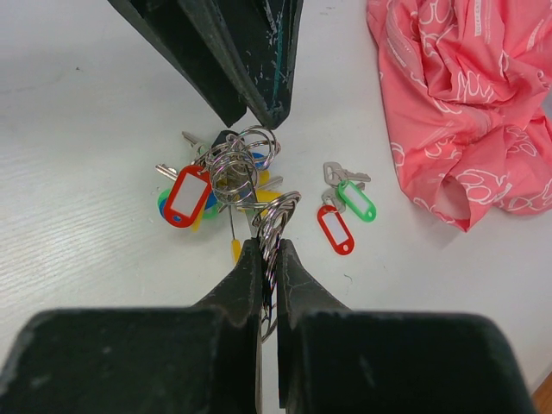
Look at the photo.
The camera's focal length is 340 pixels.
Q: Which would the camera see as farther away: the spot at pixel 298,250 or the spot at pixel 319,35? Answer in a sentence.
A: The spot at pixel 319,35 is the farther one.
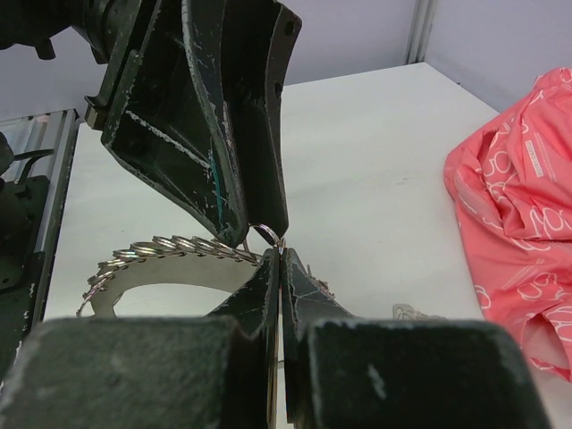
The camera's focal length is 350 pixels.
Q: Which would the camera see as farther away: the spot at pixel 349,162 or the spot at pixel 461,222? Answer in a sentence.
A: The spot at pixel 349,162 is the farther one.
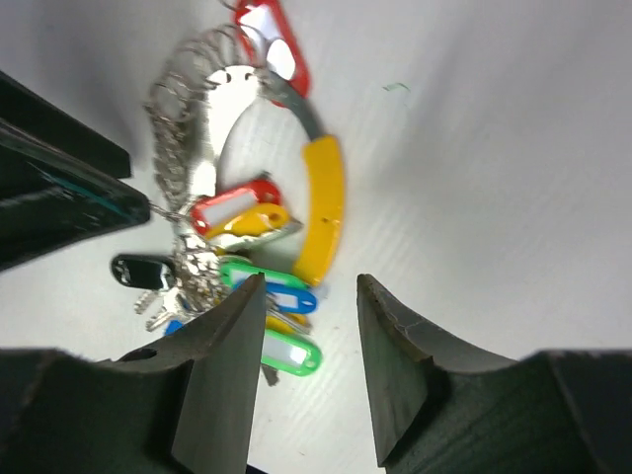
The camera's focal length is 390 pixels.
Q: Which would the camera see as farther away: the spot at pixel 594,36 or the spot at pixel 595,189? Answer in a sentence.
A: The spot at pixel 595,189 is the farther one.
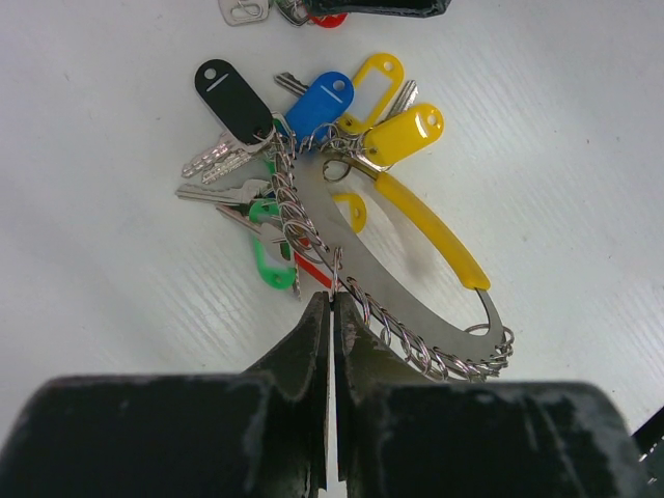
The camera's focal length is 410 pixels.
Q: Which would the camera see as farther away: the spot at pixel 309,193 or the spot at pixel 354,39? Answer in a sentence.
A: The spot at pixel 354,39 is the farther one.
